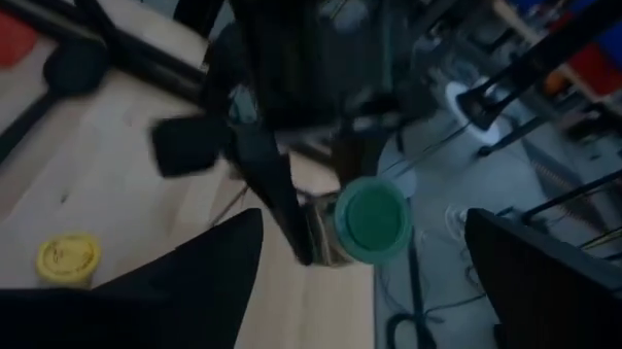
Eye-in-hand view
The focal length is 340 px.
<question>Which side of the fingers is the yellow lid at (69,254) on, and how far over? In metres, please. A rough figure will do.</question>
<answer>left 0.26 metres</answer>
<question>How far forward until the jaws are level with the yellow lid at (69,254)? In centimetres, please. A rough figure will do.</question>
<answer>~16 centimetres</answer>
